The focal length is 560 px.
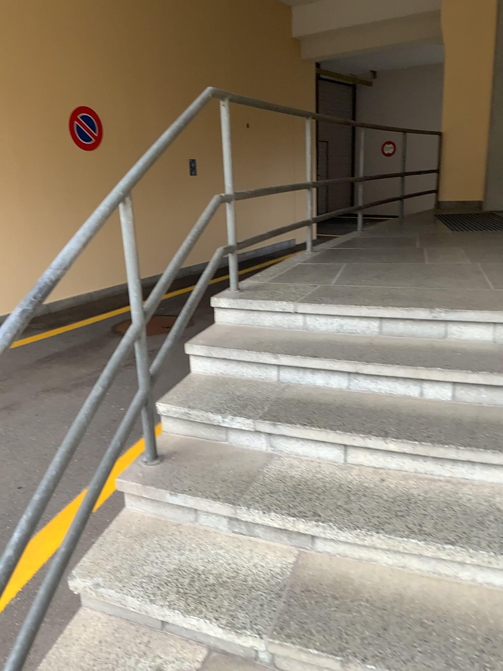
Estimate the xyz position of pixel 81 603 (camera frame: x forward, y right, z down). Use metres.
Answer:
(1.69, -0.51, 0.84)

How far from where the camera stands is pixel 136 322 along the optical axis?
1.97 meters

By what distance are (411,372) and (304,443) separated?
1.72 feet

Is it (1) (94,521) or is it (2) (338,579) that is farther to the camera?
(1) (94,521)

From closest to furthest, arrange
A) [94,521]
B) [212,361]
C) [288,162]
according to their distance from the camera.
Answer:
1. [94,521]
2. [212,361]
3. [288,162]

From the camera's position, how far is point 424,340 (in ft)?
7.66

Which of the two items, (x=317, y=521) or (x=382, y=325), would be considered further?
(x=382, y=325)

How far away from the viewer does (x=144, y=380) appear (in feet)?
6.42

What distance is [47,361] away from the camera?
453 centimetres

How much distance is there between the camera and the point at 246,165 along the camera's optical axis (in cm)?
309

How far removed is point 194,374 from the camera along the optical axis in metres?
2.41

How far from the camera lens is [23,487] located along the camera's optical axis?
9.39ft

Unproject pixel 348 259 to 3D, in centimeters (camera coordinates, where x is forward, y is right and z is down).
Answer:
(373, 66, -46)

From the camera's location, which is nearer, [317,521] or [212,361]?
[317,521]

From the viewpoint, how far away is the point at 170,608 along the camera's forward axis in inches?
62.0

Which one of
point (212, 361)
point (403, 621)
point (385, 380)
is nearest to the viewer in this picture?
point (403, 621)

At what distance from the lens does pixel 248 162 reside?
3.13 metres

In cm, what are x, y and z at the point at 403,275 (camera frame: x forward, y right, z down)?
(308, 85, -29)

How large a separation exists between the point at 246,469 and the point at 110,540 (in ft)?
1.70

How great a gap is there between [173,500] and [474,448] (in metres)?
1.01

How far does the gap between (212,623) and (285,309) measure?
1.41 m

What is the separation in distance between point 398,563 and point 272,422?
2.11 ft

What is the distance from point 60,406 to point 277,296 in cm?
200
